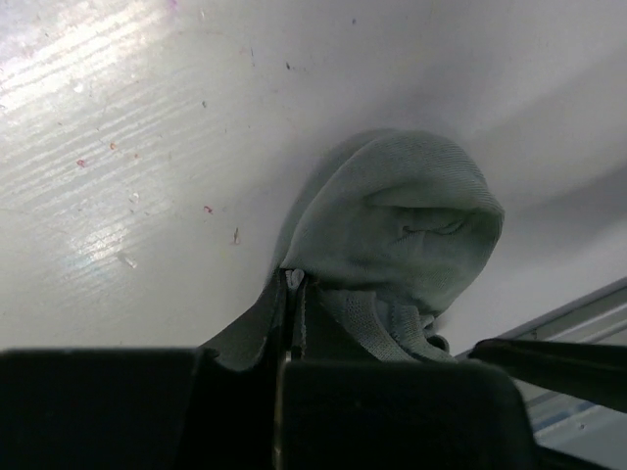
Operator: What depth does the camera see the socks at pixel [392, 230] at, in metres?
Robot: 0.146 m.
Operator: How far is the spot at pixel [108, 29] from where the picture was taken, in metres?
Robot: 0.111 m.
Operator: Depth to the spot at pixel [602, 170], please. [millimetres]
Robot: 159 mm.
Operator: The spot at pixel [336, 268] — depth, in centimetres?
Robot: 14.9 cm.
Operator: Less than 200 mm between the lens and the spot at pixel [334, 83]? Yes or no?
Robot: Yes.
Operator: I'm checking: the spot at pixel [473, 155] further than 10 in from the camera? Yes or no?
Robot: No.
